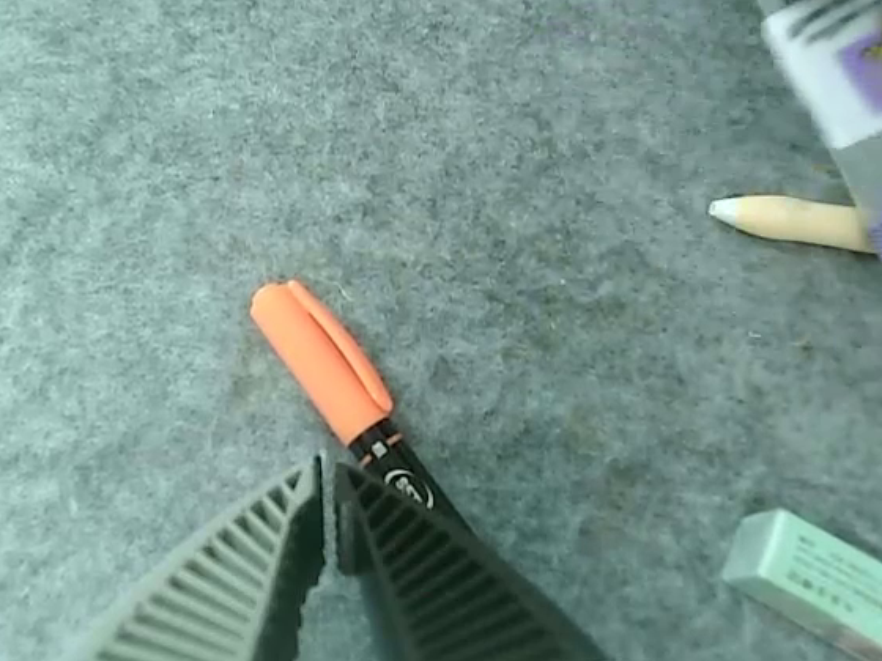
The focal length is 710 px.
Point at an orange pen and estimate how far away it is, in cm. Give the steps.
Position in the image: (328, 362)
Opposite edges: (331, 429), (386, 389)
Size in the image = sqrt((386 - 331)^2 + (429 - 389)^2) = 68 px
Physical size: about 1.5 cm
Depth = focal length * physical size / size in the image = 710 * 1.5 / 68 = 15.7 cm
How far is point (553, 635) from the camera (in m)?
0.084
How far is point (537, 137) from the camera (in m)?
0.194
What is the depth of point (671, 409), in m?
0.168
